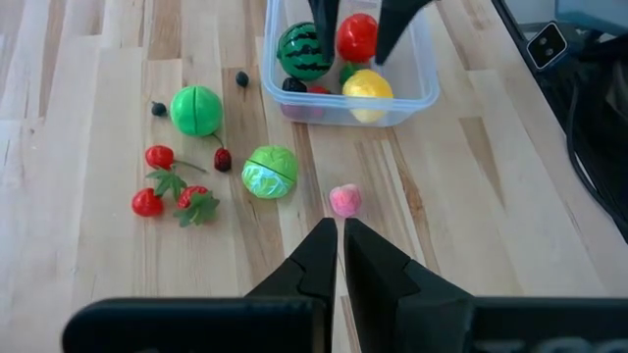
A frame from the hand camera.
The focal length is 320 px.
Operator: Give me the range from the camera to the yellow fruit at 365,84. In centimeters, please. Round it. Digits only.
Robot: 32
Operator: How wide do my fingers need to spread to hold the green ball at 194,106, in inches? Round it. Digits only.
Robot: 2
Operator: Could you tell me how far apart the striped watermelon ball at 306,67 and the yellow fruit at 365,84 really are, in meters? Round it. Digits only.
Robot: 0.07
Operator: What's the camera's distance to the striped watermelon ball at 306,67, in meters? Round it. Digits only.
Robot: 0.34
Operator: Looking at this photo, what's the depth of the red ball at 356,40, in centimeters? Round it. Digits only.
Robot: 34
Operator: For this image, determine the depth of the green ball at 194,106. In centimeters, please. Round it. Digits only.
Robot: 30
